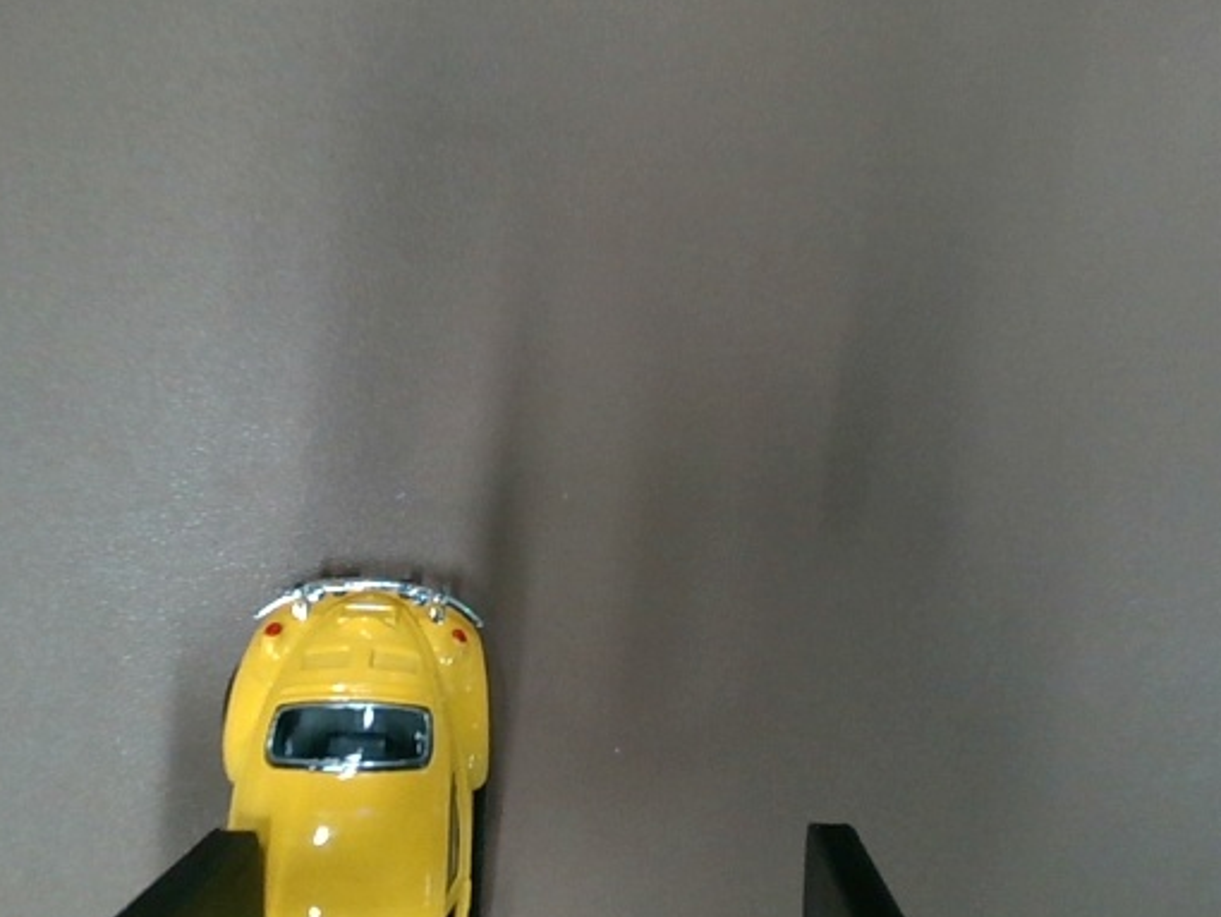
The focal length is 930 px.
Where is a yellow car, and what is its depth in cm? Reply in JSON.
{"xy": [355, 700], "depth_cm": 15.0}
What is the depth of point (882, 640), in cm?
19.3
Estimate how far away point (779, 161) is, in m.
0.19
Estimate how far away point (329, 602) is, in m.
0.17
